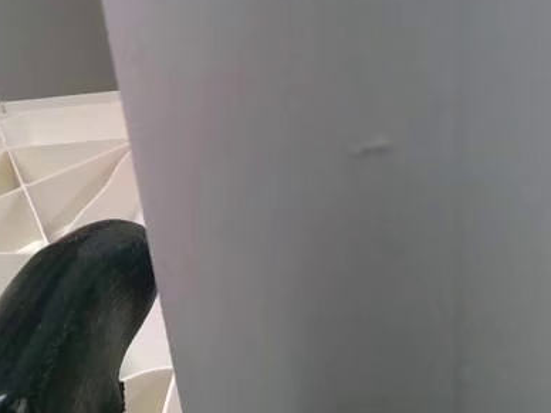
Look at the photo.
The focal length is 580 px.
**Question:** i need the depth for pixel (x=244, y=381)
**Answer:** 6.6 centimeters

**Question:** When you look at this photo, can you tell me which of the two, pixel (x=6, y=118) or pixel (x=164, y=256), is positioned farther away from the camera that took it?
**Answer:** pixel (x=6, y=118)

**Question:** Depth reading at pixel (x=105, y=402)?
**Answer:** 7.3 centimeters

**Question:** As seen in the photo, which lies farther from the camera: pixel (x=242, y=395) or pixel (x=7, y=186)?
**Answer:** pixel (x=7, y=186)

